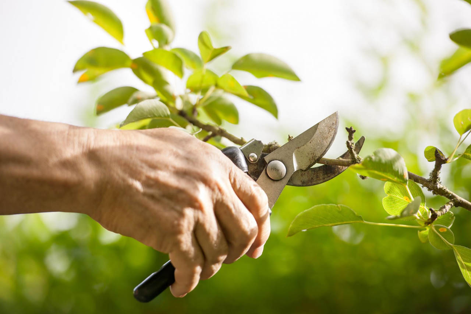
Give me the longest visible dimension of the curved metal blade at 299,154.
8.0 centimetres.
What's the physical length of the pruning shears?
20.5 centimetres.
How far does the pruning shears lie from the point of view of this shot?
41.7 centimetres.
